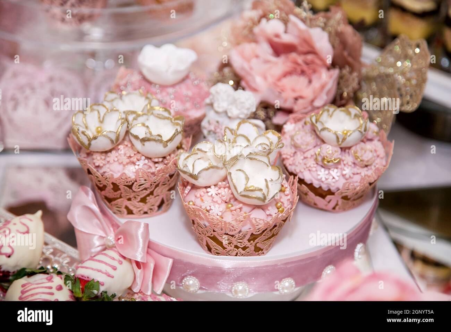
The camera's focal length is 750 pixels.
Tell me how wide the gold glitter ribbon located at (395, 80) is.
48 millimeters.

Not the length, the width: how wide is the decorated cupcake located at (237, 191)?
76 millimeters.

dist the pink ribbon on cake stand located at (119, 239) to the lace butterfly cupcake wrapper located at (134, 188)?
37 millimeters.

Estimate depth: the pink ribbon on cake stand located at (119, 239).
520 millimeters.

